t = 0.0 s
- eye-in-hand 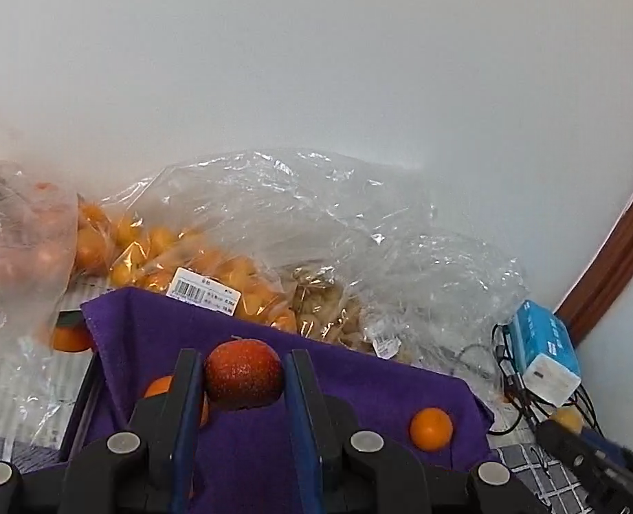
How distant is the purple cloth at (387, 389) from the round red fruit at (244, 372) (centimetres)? 27.6
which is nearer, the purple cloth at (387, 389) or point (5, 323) point (5, 323)
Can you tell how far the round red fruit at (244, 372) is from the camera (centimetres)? 11.2
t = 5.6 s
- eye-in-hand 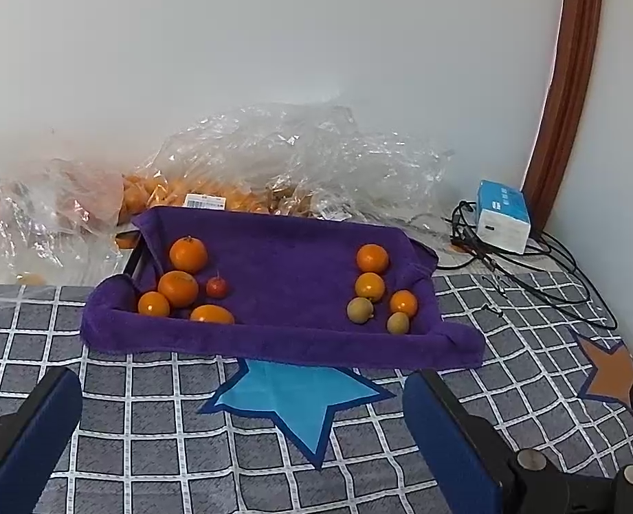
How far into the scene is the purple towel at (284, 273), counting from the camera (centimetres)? 49.2
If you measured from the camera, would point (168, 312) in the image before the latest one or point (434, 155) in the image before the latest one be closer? point (168, 312) in the image before the latest one
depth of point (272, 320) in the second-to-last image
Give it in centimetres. 35.5
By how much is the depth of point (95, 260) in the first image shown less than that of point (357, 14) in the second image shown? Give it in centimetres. 24.2
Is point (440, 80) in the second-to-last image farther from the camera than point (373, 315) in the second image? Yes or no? No.
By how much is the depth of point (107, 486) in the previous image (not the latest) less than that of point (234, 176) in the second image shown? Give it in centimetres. 52.5
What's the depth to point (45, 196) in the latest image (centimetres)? 43.3
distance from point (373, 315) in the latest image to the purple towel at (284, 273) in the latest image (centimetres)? 11.6
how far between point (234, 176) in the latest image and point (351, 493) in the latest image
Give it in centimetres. 44.3
